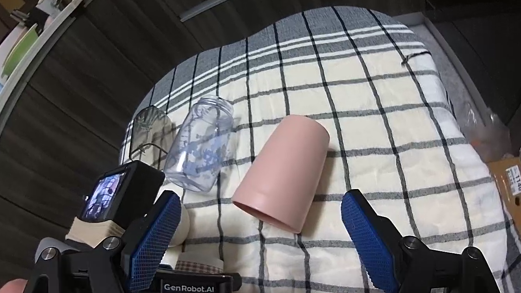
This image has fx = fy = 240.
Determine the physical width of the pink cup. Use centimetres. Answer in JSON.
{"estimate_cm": 6.5}
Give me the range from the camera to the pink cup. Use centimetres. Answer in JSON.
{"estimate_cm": 21.3}
